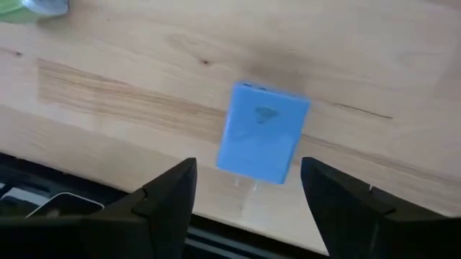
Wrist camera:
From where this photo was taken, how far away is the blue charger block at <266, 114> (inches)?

5.2 inches

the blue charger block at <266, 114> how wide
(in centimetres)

4.2 centimetres

